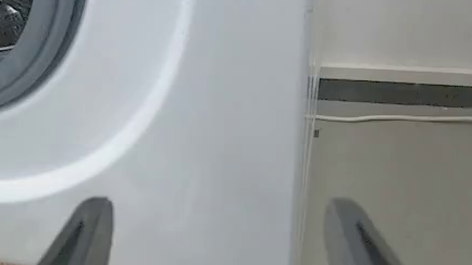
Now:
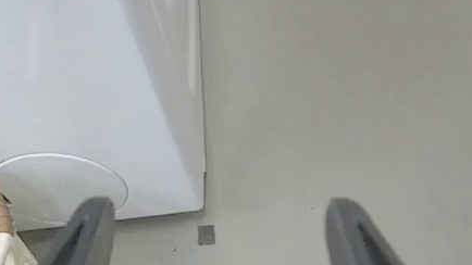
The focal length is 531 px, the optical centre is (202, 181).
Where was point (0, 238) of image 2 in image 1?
out of view
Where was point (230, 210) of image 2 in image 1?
out of view
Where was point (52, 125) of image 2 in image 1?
out of view
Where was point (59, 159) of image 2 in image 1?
out of view
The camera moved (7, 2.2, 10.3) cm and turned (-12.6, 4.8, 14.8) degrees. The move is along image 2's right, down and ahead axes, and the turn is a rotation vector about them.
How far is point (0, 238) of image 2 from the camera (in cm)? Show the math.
Match in image 1: out of view, so can't triangulate
Depth by eye: about 34.6 cm
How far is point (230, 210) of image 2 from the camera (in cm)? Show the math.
Match in image 1: out of view, so can't triangulate
Depth by eye: about 51.6 cm
